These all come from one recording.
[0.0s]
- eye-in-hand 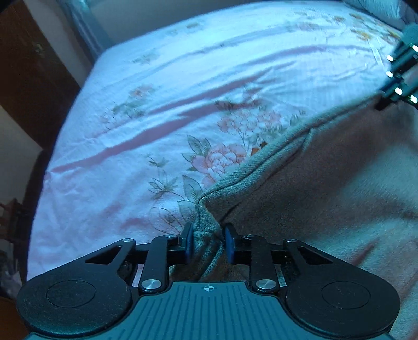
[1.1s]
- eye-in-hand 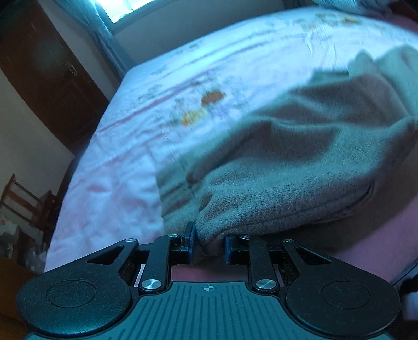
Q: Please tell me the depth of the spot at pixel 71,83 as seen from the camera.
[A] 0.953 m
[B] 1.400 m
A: B
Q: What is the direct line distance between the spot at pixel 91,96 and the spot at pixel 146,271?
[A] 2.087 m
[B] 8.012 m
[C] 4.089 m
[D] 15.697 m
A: A
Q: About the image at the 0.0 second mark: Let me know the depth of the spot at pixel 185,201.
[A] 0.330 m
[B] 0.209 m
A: B
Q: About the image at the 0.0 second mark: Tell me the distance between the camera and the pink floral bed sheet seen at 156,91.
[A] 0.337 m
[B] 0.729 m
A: A
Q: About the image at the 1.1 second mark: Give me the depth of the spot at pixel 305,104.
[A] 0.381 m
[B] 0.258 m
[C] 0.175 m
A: C
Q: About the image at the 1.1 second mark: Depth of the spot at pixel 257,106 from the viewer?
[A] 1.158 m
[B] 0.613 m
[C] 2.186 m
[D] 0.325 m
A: D
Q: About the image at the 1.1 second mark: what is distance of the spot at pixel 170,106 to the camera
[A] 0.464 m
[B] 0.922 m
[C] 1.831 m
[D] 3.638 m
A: A
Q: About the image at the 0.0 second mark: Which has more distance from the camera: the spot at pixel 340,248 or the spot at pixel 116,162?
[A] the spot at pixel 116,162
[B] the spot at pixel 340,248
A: A
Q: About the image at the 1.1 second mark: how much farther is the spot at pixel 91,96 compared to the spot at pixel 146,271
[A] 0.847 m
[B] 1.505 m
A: B
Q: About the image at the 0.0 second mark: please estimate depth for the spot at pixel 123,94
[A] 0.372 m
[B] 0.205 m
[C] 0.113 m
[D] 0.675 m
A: A
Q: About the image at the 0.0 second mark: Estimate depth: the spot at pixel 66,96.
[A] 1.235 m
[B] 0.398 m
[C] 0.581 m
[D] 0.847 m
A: A
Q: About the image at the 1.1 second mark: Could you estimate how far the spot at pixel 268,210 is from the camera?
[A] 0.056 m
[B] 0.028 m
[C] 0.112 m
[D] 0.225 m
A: C
